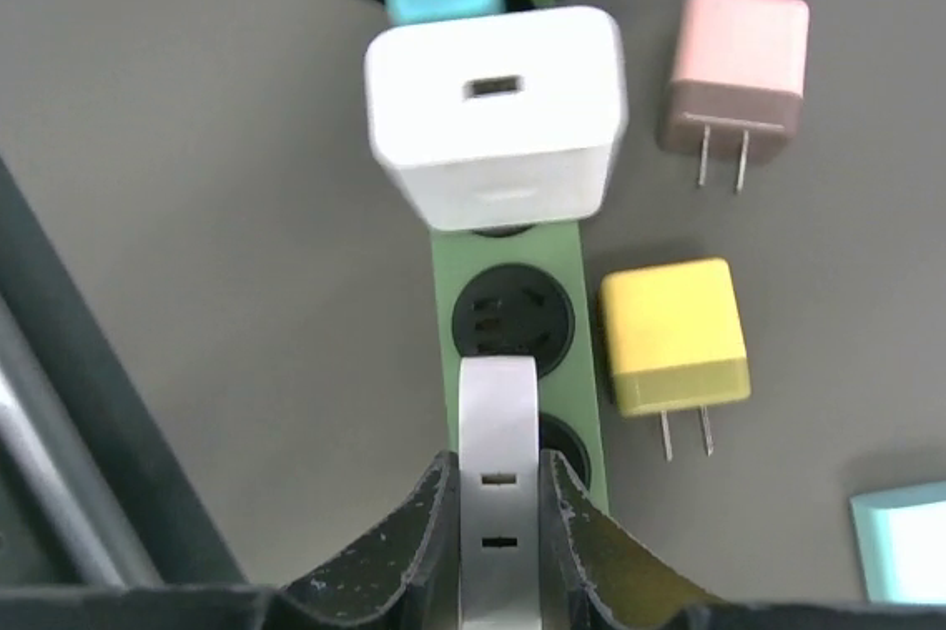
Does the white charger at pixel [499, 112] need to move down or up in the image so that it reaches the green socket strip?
down
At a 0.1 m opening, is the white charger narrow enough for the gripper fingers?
yep
